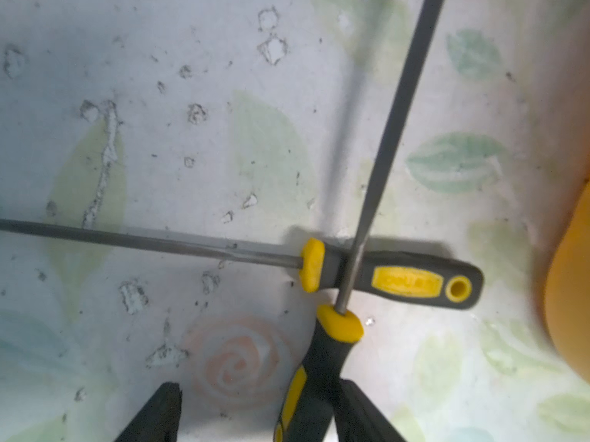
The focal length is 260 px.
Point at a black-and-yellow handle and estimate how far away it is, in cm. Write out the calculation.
Location: (304, 417)
Edges: (294, 375), (338, 391)
Span in pixels = √((338 − 294)² + (391 − 375)²) = 47 px
True span ≈ 1.5 cm
Depth = focal length × true span / span in pixels = 260 × 1.5 / 47 = 8.3 cm
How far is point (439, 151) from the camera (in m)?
0.088
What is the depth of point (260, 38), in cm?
8.0
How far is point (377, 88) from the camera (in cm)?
8.4
